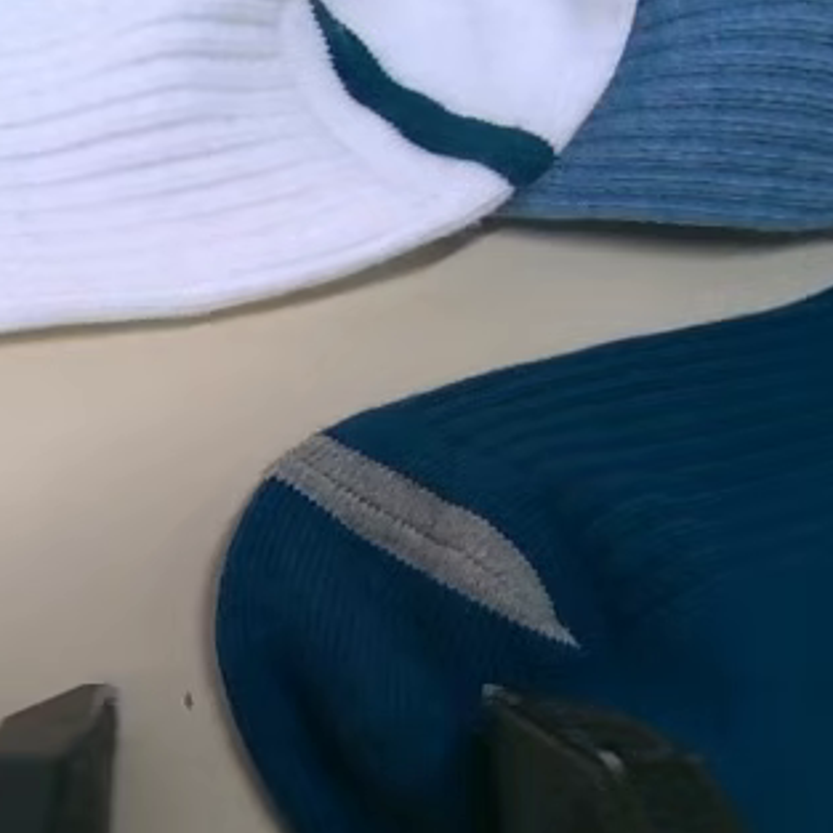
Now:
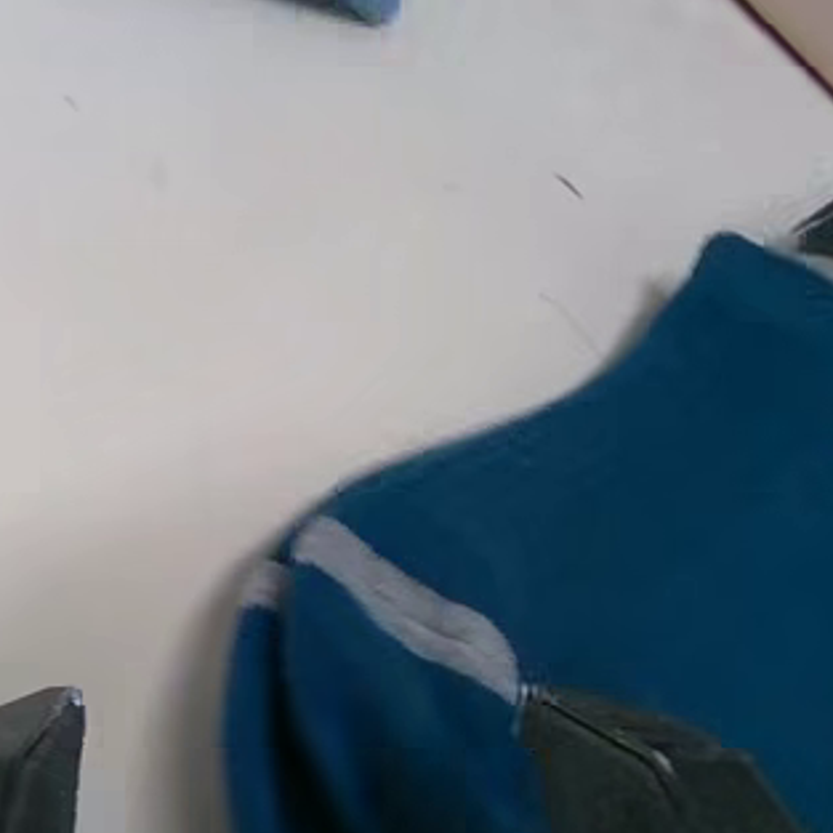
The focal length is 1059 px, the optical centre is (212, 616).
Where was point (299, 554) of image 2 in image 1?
moved
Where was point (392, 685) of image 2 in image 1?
moved
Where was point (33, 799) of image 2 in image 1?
on the gripper
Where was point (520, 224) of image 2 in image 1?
out of view
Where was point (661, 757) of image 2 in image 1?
on the gripper
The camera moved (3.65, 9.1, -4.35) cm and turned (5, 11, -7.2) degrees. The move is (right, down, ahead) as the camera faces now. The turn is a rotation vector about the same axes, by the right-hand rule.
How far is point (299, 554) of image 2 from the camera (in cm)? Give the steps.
Same point in image 1: it moved, so can't triangulate
Depth ≈ 12.8 cm
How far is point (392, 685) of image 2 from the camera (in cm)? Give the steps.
Same point in image 1: it moved, so can't triangulate
Depth ≈ 11.3 cm
